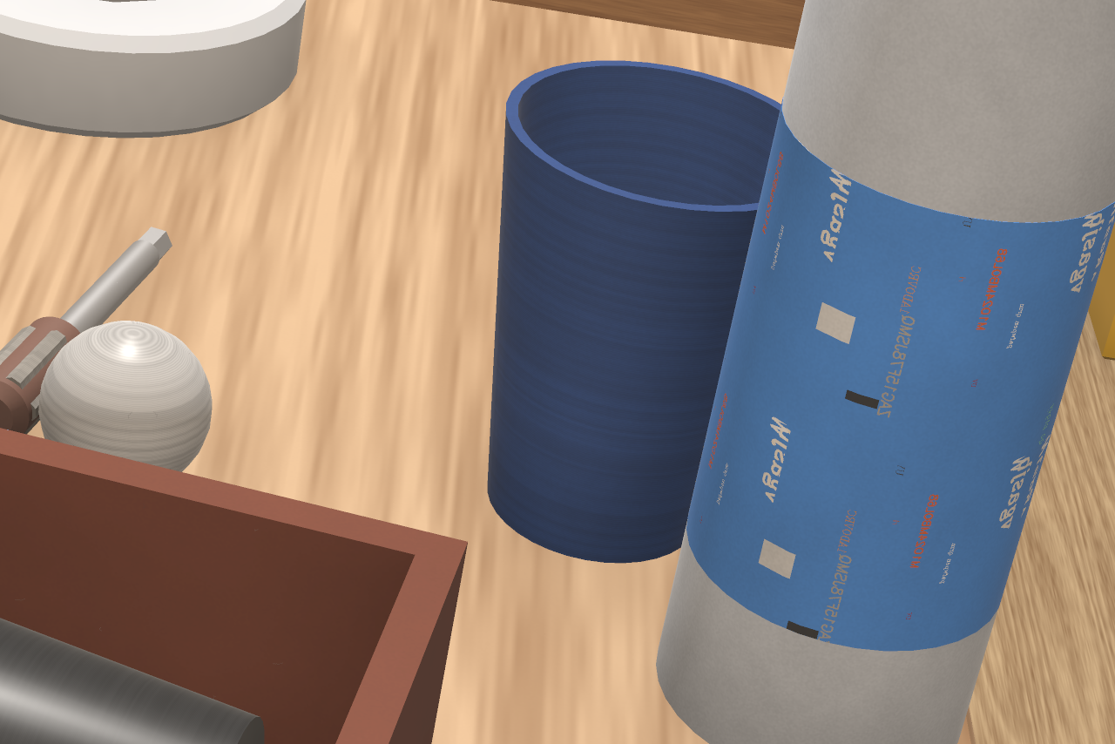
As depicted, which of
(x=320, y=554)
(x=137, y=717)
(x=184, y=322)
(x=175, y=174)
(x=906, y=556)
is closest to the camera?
(x=137, y=717)

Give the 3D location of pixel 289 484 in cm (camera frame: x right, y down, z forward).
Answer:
(-6.9, 2.9, 72.2)

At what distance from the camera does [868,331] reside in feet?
1.943

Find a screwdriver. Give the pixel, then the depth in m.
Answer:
(55, 334), 0.729 m

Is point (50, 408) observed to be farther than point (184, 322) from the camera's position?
No

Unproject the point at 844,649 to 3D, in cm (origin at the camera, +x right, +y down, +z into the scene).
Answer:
(6.5, 6.2, 63.1)

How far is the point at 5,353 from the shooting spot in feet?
2.358

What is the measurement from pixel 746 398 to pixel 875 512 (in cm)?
3.8

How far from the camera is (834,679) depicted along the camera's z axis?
635mm

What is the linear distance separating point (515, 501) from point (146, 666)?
14.5cm

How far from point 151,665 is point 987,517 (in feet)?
0.609

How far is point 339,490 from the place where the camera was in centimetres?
72.3

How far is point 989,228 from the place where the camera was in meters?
0.577

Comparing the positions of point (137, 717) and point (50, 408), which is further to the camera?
point (50, 408)

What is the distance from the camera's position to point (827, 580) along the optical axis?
2.043 ft

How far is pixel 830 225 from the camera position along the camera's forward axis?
1.931 feet

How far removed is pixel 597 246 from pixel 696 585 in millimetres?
83

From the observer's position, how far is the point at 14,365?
2.341ft

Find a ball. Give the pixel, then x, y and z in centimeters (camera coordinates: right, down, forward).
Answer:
[128,395], at (-10.4, 0.6, 68.0)
